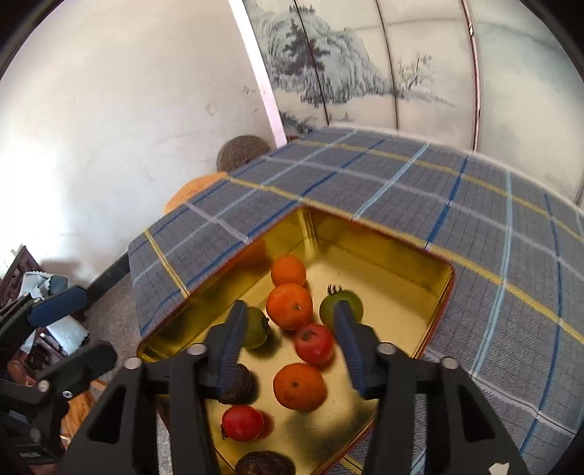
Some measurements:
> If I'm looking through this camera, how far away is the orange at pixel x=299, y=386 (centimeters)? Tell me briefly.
That's 13.2 centimeters.
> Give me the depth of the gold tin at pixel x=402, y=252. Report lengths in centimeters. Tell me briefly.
Looks like 18.3 centimeters.
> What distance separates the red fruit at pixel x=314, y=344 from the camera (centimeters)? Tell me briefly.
It's 15.0 centimeters away.
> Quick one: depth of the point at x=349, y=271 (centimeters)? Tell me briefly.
Roughly 22.8 centimeters.
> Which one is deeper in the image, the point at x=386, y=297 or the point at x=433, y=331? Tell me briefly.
The point at x=386, y=297, by depth.
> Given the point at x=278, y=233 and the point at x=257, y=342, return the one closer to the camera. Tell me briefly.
The point at x=257, y=342, it seems.
